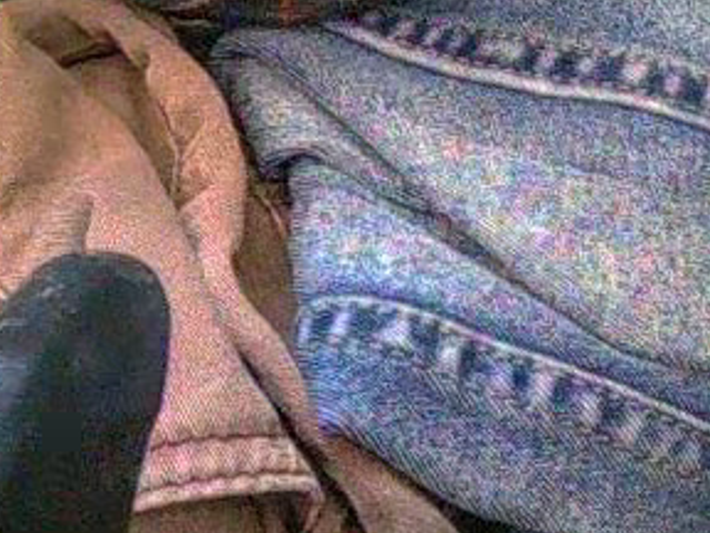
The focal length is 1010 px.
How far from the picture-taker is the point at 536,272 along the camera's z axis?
154 mm

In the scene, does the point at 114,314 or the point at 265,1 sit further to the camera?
the point at 265,1

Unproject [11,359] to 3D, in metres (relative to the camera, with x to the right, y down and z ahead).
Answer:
(-0.025, 0.007, 0.076)

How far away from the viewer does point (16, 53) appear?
163 mm

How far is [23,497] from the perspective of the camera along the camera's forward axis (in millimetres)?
69

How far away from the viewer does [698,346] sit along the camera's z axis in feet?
0.49

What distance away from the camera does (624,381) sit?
14.9cm

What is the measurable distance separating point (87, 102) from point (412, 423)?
0.08 meters

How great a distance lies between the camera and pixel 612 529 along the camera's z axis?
148mm

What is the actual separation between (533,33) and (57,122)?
0.08 meters

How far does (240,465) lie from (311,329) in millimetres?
22

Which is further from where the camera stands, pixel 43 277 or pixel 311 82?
pixel 311 82

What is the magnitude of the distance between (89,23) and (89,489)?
4.38 inches

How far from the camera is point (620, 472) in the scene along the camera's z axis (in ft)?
0.48

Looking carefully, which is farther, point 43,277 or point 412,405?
point 412,405

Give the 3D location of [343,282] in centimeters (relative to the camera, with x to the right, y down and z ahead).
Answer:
(-0.2, 0.2, 15.2)

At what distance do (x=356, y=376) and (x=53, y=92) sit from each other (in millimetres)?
70

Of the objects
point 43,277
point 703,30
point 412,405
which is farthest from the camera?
point 703,30

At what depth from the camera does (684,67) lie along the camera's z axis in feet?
0.55

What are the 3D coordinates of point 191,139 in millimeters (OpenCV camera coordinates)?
(-27, -21, 169)

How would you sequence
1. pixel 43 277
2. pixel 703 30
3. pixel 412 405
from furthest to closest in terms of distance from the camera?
pixel 703 30 > pixel 412 405 > pixel 43 277

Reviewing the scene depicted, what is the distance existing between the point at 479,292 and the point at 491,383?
0.01 m

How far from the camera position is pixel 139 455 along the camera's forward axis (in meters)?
0.10
